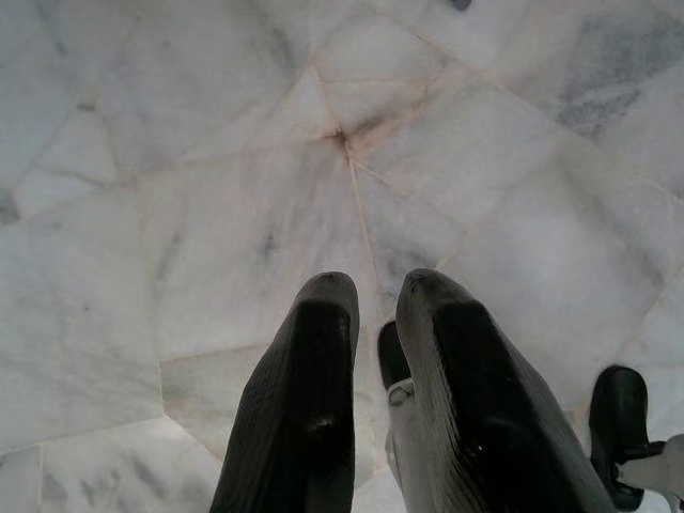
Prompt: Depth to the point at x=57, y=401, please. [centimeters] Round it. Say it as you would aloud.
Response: Seventy-three centimetres.

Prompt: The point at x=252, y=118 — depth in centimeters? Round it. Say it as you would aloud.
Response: Seventy-six centimetres.

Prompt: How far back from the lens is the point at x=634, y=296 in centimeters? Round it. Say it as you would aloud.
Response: Sixty-five centimetres.

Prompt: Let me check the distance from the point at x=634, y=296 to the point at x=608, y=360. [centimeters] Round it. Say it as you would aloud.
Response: Eleven centimetres.

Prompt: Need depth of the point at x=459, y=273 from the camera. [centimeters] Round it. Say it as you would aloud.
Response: Sixty-eight centimetres.

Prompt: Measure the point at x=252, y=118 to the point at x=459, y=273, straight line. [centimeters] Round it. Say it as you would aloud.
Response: Forty-four centimetres.

